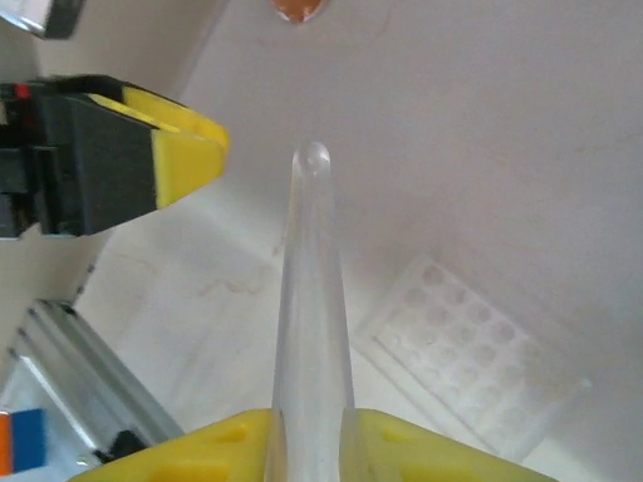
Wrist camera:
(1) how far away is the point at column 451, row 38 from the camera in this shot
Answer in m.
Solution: 0.391 m
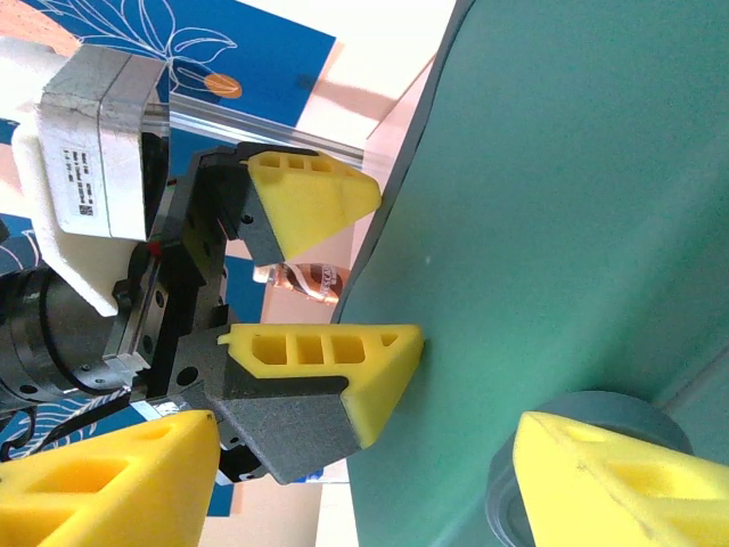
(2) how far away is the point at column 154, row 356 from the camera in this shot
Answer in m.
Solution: 0.151 m
